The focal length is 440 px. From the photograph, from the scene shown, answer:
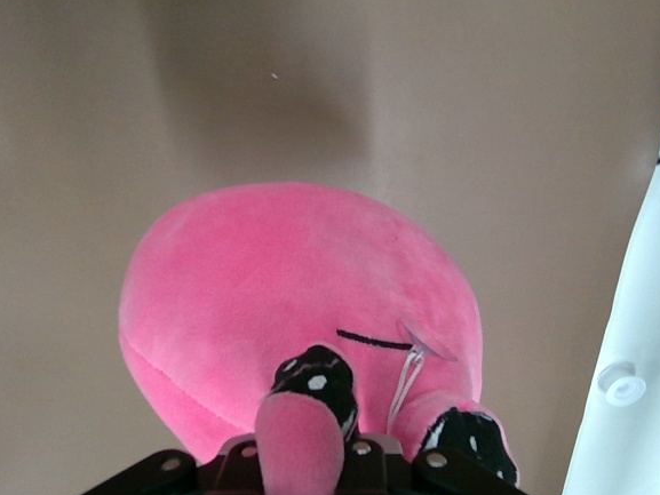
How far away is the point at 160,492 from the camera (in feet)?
0.34

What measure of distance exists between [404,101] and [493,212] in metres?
0.17

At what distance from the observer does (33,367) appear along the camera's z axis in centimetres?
58.1

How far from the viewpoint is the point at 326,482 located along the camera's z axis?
113 mm

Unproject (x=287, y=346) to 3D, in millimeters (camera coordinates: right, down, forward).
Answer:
(-22, 52, 230)

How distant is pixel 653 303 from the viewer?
578 millimetres

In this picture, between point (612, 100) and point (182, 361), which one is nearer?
point (182, 361)

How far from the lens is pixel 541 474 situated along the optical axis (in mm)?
713

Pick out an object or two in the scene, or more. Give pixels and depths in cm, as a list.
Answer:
- toy [287, 286]: 25.5 cm

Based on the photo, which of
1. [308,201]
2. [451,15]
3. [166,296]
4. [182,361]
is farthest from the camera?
[451,15]

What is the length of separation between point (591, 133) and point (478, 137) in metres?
0.13

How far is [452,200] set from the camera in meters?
0.51

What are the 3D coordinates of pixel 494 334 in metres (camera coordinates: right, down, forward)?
(0.224, 0.118, 0.590)

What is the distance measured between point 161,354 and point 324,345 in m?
0.10

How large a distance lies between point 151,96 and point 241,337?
0.32 metres

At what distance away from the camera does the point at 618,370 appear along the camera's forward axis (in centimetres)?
62.4

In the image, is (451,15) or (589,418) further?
(589,418)

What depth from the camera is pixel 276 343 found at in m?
0.23
